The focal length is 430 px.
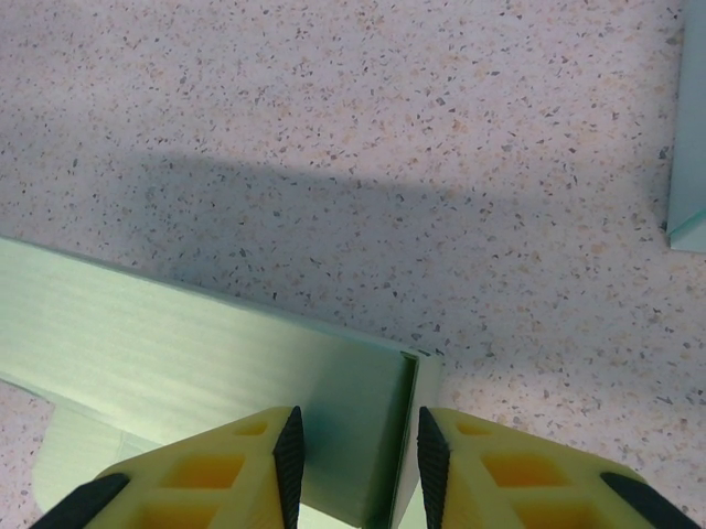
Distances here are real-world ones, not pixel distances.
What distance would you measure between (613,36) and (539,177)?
2.91 inches

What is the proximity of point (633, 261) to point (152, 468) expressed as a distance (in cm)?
18.4

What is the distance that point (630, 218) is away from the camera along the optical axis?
0.582 ft

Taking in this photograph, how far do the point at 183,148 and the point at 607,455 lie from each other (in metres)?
0.253

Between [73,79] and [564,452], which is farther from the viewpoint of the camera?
[73,79]

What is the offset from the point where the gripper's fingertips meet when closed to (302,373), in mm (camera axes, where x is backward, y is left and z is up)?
(-3, 13, 12)

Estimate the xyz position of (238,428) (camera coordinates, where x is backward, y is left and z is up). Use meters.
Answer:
(-0.079, 0.021, -0.029)

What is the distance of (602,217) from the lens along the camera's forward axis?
18.0 cm

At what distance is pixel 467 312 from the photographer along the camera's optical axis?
18.7 centimetres

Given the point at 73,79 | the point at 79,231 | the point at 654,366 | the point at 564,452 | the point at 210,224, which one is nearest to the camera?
the point at 564,452

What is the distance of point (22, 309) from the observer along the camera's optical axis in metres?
0.119

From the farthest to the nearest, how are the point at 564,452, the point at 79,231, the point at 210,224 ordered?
the point at 79,231, the point at 210,224, the point at 564,452

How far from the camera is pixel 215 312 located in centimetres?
10.3

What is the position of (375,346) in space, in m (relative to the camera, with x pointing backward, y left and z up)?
(-0.092, -0.004, -0.017)

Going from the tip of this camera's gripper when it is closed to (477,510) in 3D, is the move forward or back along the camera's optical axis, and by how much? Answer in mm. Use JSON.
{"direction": "back", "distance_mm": 39}

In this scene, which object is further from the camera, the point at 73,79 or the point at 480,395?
the point at 73,79

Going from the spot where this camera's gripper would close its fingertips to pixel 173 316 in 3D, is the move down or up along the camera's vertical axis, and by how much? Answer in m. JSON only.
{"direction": "up", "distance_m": 0.023}

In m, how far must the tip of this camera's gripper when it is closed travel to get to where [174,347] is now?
0.049

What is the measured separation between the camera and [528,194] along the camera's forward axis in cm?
19.0

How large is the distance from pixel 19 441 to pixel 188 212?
0.516 ft

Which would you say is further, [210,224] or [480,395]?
[210,224]

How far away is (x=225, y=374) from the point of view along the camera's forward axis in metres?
0.100

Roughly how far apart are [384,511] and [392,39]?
0.713 feet

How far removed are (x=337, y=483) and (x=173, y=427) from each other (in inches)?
1.65

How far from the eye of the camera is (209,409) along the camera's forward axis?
10.0 cm

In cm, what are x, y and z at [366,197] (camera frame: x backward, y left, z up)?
(-21.0, -0.6, 3.5)

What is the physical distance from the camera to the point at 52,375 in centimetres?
11.2
